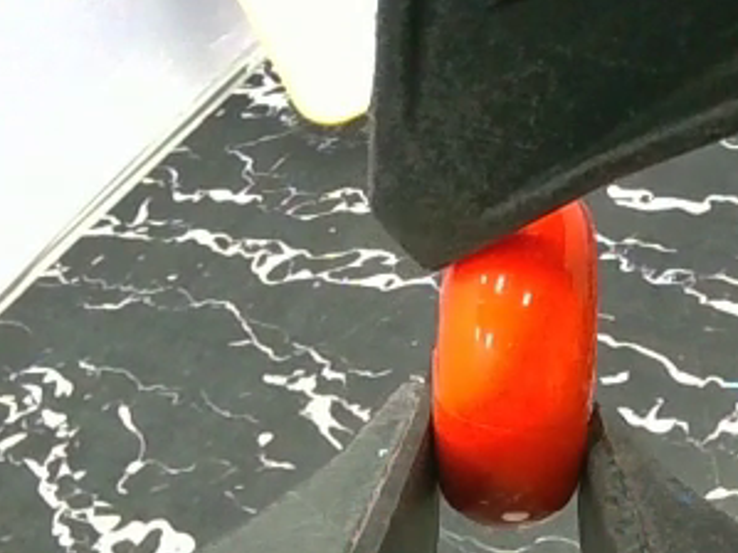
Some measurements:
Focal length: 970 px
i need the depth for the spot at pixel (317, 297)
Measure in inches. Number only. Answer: 18.8
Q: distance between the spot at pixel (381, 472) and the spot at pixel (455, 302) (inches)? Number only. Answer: 1.0
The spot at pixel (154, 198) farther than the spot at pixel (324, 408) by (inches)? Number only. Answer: 6.1
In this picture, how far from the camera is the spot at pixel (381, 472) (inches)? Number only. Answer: 4.3
